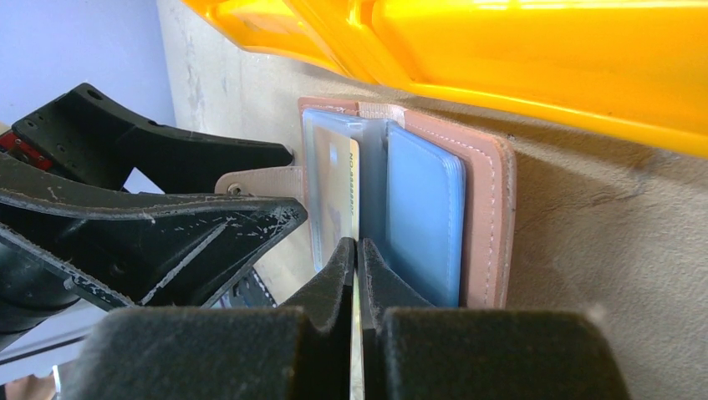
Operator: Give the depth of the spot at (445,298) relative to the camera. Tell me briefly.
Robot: Looks like 10.9 centimeters.
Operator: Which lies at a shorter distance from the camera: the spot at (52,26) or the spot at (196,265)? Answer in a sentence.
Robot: The spot at (196,265) is nearer the lens.
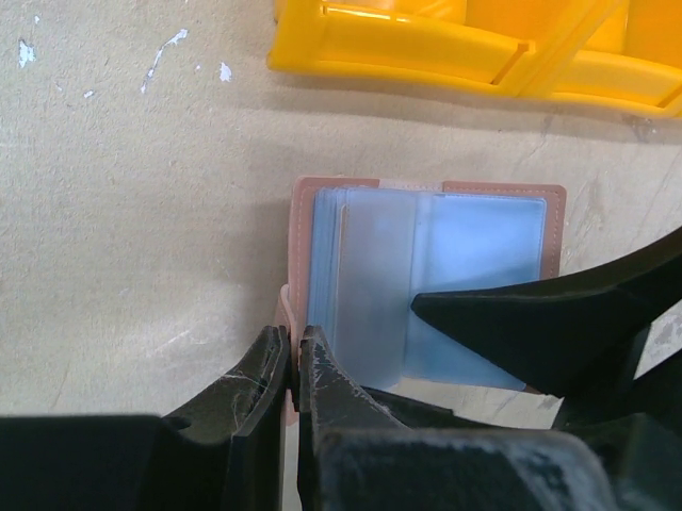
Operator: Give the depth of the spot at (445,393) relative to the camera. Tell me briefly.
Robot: Looks like 27.1 centimeters.
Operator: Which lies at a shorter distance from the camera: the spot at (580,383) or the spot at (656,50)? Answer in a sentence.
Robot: The spot at (580,383) is nearer the lens.
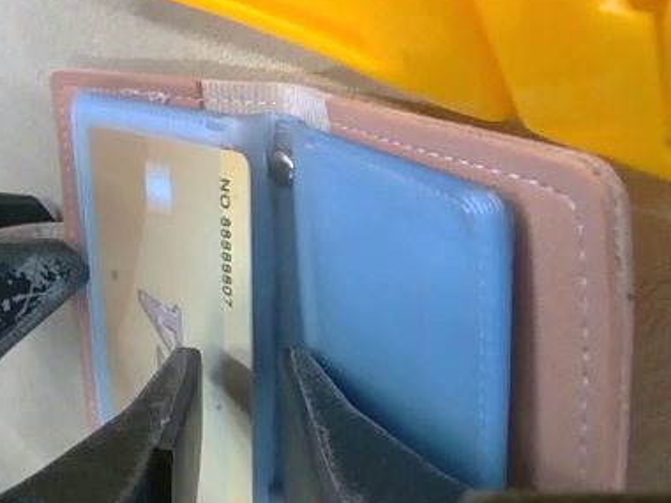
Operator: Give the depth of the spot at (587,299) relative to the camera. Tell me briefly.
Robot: Looks like 10.3 centimeters.
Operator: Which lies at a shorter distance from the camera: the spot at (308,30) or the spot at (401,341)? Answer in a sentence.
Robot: The spot at (308,30) is nearer the lens.
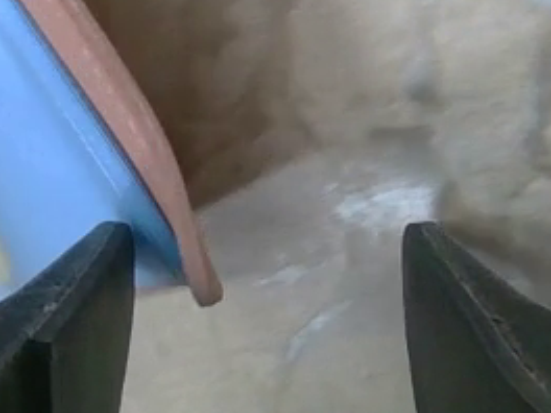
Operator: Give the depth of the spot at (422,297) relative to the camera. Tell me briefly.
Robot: Looks like 13.1 centimeters.
